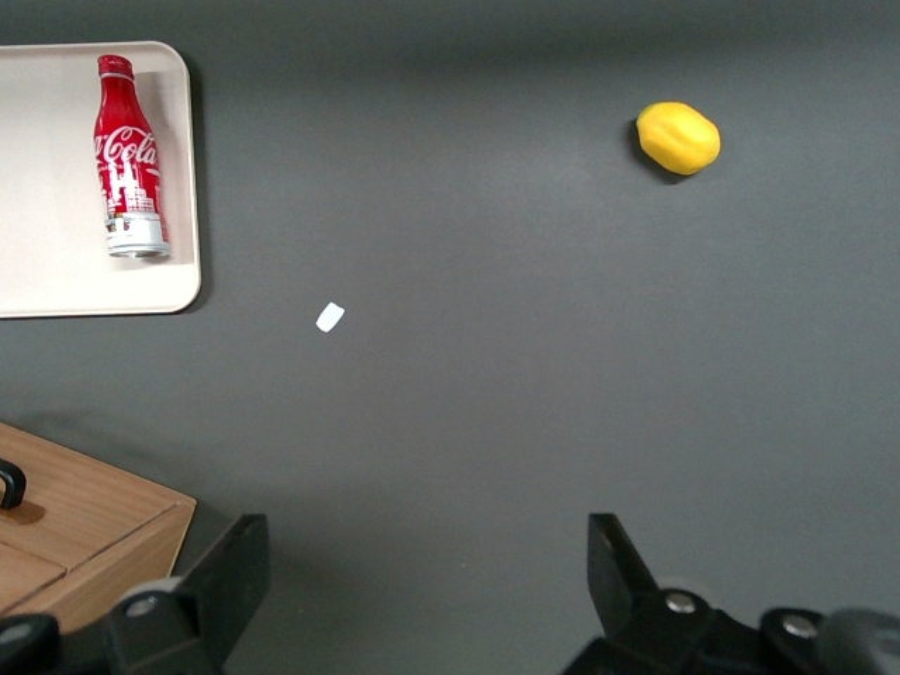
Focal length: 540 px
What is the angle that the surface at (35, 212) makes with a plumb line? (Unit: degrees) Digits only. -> 89
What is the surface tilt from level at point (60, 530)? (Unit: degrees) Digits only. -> 89
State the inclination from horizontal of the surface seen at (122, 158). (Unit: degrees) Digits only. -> 16
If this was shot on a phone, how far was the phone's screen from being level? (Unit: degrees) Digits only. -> 3
